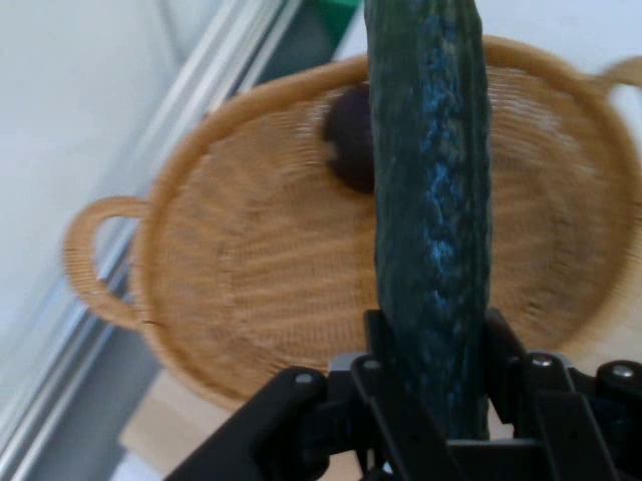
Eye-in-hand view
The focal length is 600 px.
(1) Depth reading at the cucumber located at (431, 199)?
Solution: ~6.2 inches
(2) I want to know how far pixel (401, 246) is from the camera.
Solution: ~6.4 inches
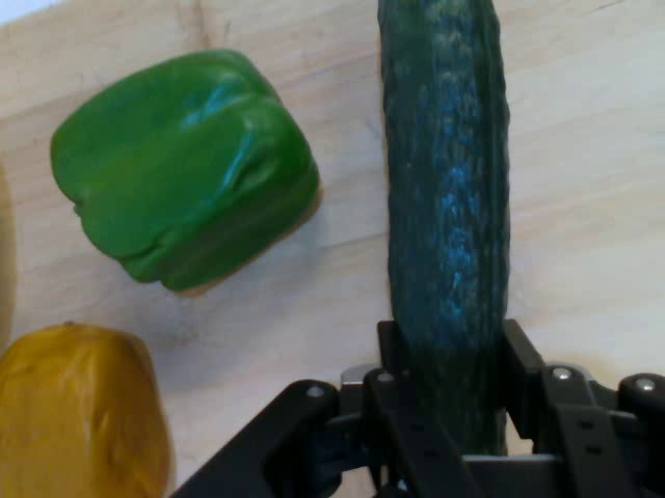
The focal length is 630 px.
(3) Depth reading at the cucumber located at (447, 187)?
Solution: ~6.3 inches
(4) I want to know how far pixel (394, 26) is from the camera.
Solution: ~6.6 inches
